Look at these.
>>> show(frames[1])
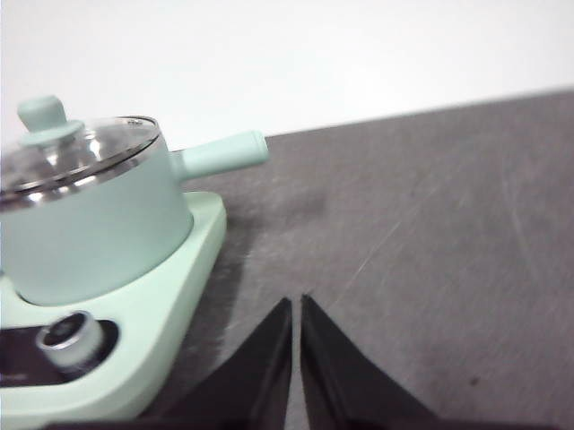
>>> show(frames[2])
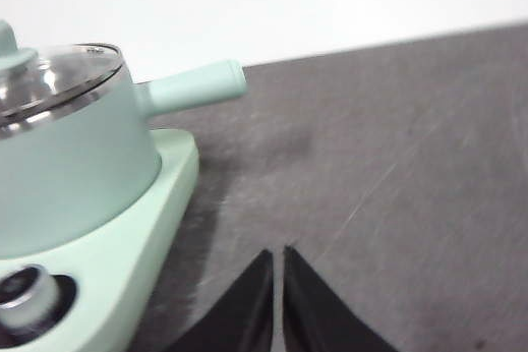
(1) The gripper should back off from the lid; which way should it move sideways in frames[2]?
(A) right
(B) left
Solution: A
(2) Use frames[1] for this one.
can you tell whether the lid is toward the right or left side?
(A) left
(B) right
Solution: A
